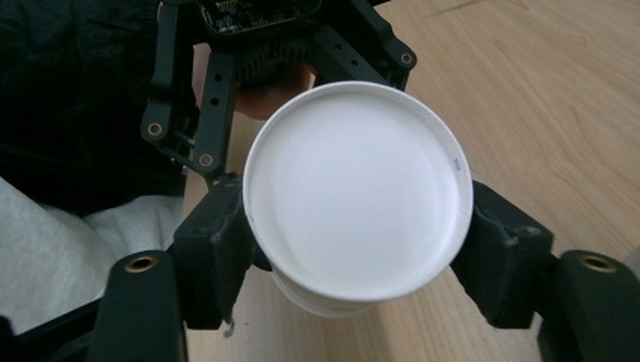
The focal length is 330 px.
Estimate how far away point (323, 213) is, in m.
0.074
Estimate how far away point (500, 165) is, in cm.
25.2
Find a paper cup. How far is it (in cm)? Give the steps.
Pixel: (358, 193)
Edges: (318, 88), (397, 295)
Apparent size = √((397 − 318)² + (295 − 88)²) = 222 px
Physical size ≈ 4.9 cm
Depth = focal length × physical size / apparent size = 330 × 4.9 / 222 = 7.3 cm
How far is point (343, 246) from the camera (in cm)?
7.2
